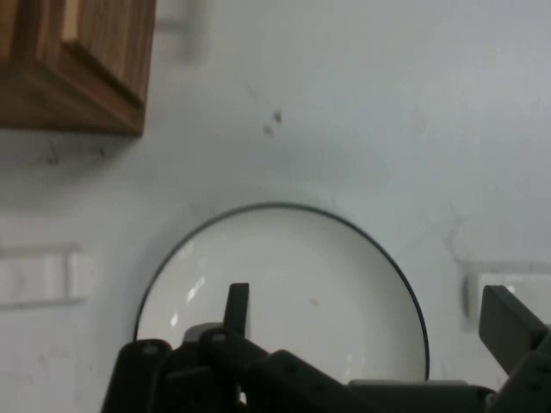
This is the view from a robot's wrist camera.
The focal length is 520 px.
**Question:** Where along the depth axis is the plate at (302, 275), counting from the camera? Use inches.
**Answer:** 13.8 in.

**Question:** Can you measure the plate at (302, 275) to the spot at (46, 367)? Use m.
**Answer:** 0.188 m.

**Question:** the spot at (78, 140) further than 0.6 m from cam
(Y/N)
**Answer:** N.

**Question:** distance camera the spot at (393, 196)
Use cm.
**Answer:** 35.7 cm.

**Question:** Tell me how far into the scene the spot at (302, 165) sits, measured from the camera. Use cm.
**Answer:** 36.4 cm.

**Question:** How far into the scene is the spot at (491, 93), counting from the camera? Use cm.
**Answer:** 35.9 cm.

